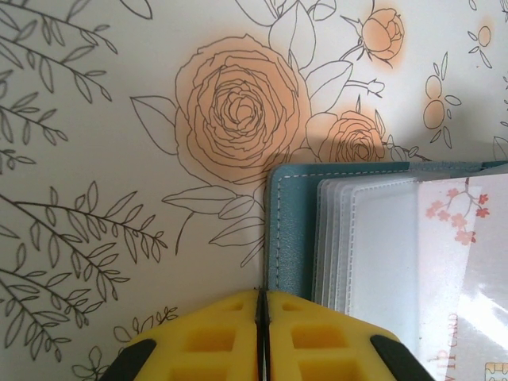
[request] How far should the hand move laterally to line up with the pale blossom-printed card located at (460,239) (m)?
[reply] right: 0.070 metres
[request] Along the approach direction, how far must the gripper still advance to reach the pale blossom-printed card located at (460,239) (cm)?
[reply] 2.1 centimetres
